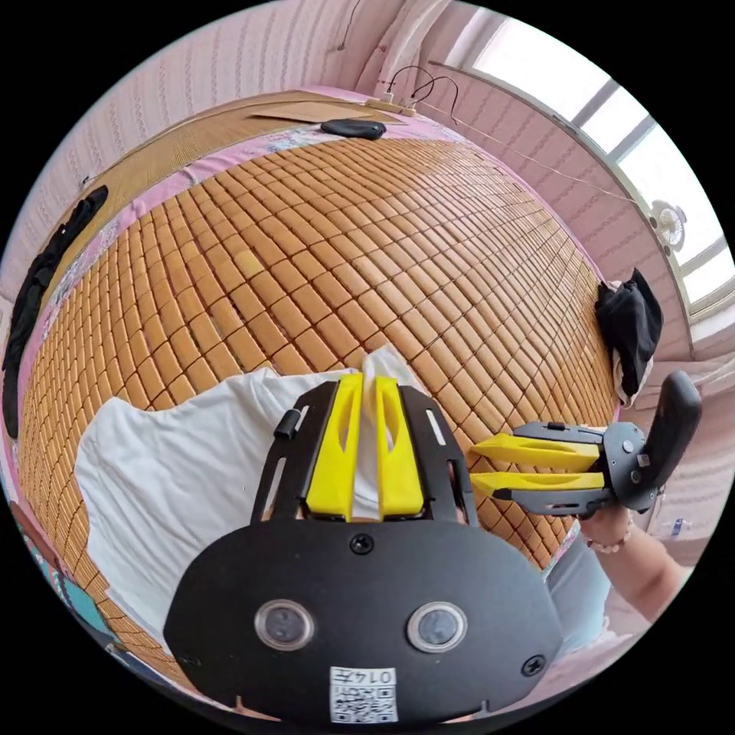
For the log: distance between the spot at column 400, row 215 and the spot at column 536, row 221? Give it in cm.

44.1 cm

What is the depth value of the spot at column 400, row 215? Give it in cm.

24.0 cm

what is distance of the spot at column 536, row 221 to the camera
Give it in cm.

36.5 cm

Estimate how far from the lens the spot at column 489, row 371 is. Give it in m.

0.212 m

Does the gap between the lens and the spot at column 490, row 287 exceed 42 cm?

no

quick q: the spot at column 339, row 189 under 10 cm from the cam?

no

